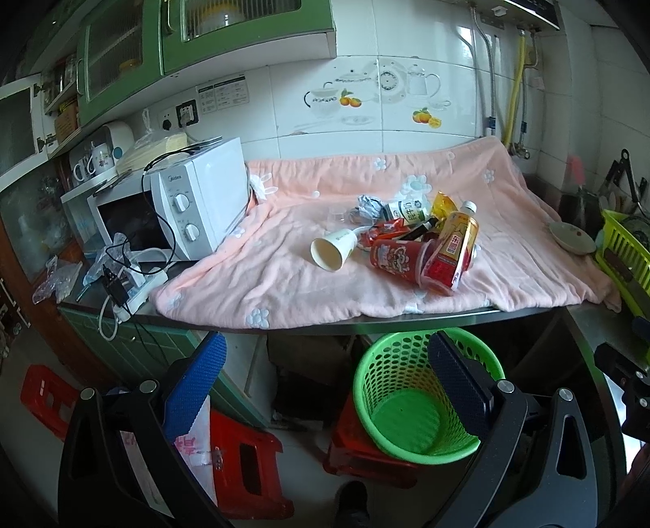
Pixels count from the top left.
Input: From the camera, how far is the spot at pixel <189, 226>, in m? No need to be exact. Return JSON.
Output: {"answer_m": 0.49}
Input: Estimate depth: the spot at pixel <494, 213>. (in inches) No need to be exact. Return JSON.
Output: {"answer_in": 25}
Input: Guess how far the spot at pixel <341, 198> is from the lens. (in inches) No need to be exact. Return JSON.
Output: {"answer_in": 30}
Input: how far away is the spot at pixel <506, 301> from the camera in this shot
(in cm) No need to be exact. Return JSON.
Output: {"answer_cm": 37}
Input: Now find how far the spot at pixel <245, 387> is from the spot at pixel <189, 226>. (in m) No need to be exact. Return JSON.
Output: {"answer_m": 0.50}
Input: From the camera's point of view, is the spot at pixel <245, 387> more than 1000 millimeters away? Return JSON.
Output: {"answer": false}
